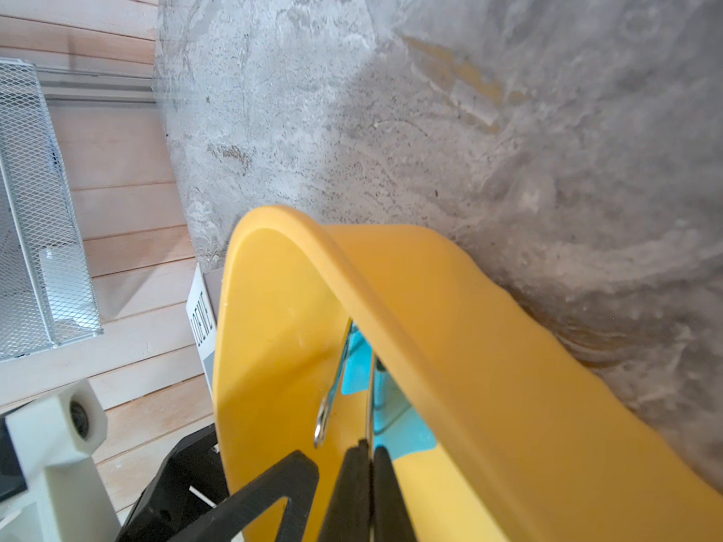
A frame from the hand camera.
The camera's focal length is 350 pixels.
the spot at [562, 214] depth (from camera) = 92 mm.
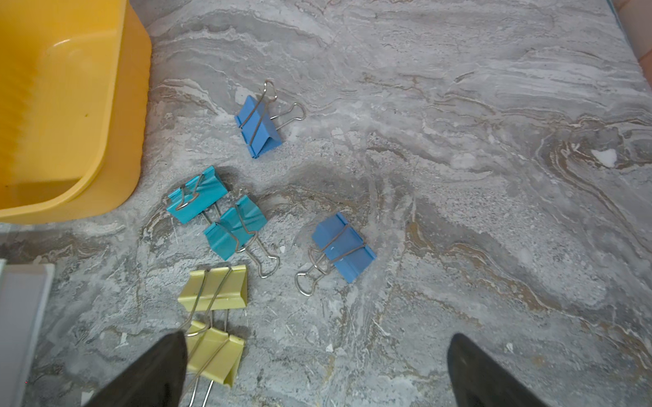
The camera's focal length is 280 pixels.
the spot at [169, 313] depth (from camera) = 247 mm.
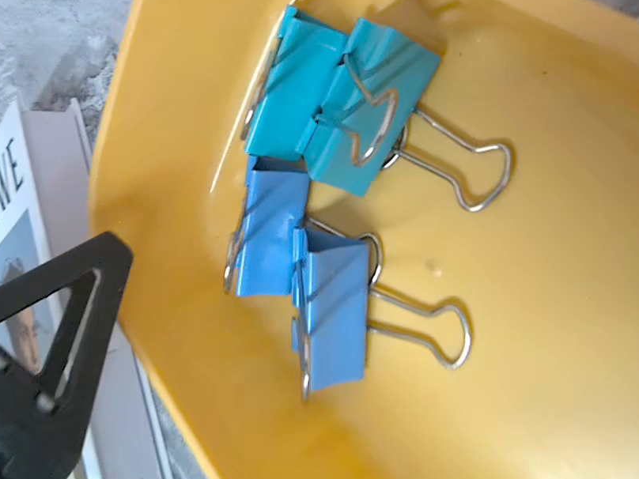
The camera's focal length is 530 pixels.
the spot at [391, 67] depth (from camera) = 179 mm.
